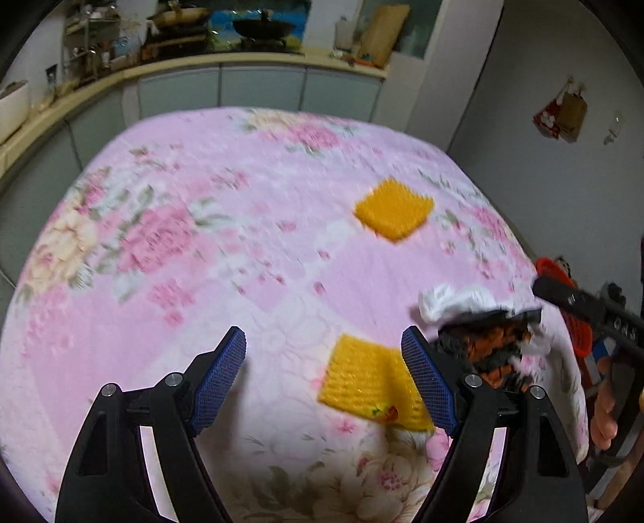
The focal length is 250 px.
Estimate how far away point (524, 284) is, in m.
0.234
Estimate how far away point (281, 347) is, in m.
0.148
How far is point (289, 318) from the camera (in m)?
0.163
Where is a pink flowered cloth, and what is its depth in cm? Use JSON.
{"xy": [206, 222], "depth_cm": 19.9}
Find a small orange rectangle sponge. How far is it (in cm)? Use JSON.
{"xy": [394, 211], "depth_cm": 23.5}
